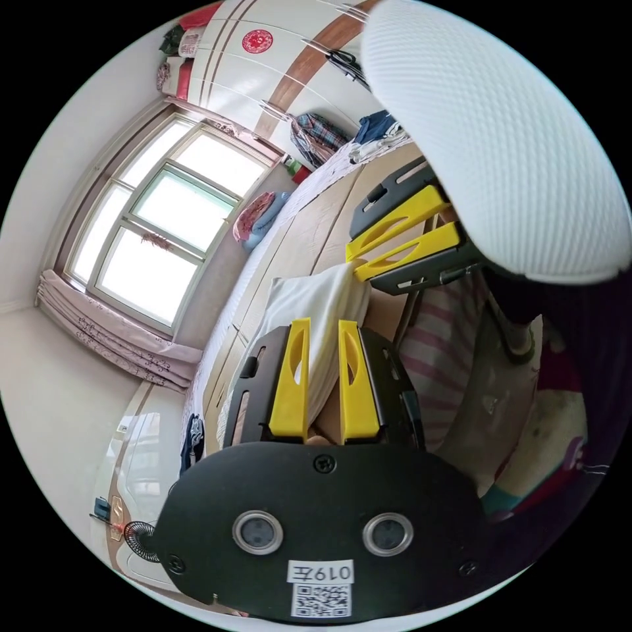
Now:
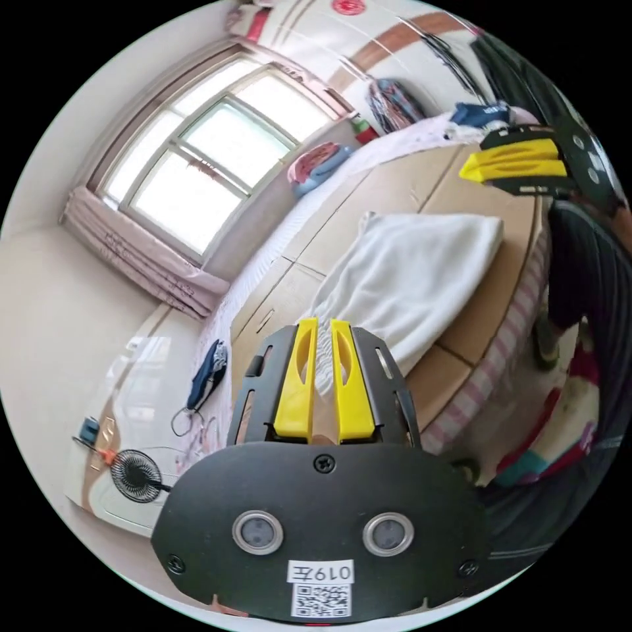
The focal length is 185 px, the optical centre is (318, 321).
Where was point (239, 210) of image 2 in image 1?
[197, 276]
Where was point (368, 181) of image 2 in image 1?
[290, 232]
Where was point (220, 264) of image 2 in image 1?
[190, 333]
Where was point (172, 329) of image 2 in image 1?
[157, 405]
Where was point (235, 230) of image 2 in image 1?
[196, 297]
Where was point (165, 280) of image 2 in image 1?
[141, 358]
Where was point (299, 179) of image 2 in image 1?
[243, 236]
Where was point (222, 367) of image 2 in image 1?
[200, 440]
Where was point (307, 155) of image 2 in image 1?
[246, 211]
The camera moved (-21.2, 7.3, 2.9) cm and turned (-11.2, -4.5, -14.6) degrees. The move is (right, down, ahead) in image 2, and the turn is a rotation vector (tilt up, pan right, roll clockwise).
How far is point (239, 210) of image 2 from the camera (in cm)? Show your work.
Match in image 1: (197, 276)
Lens distortion: too large to triangulate
Estimated depth ≈ 231.4 cm
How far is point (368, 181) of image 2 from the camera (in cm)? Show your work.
Match in image 1: (290, 232)
Lens distortion: too large to triangulate
Estimated depth ≈ 84.4 cm
